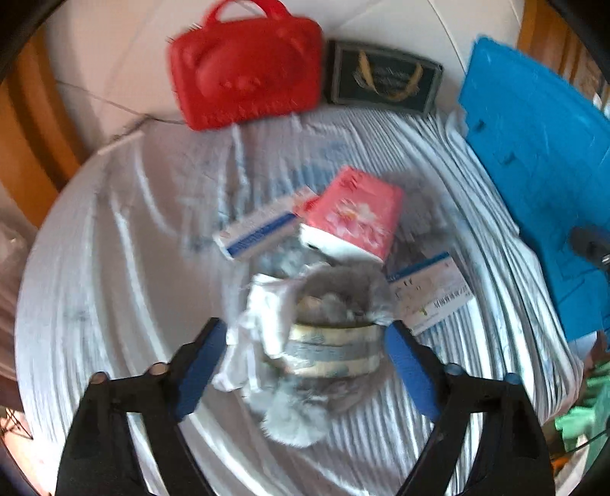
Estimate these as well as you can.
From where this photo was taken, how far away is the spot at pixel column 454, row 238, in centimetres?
Its depth is about 28.3 centimetres.
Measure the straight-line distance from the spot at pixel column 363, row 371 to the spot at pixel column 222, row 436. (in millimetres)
Straight line: 145 millimetres.
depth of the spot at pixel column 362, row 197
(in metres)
Somewhere near 0.245 metres.
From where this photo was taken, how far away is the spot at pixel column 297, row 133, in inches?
15.9 inches from the camera.
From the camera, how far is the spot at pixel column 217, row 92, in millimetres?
About 316 millimetres.
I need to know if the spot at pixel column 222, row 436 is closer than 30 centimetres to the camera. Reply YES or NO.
YES
